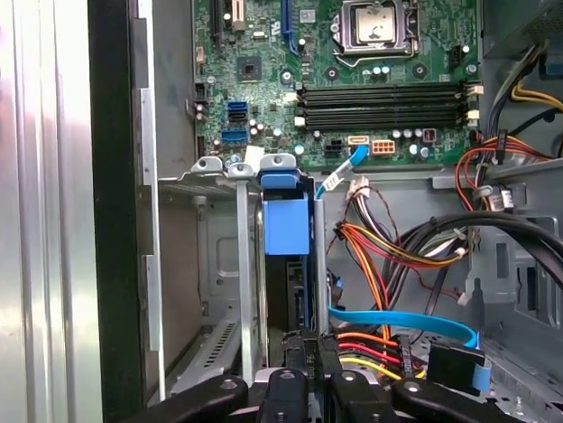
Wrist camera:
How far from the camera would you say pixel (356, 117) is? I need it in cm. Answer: It's roughly 31 cm from the lens.
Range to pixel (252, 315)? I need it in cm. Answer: Roughly 18 cm from the viewpoint.
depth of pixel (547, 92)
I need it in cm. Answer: Close to 31 cm.
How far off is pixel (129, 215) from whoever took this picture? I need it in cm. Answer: Roughly 16 cm from the viewpoint.
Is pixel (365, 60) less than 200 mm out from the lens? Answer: No
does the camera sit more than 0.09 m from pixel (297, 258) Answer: Yes
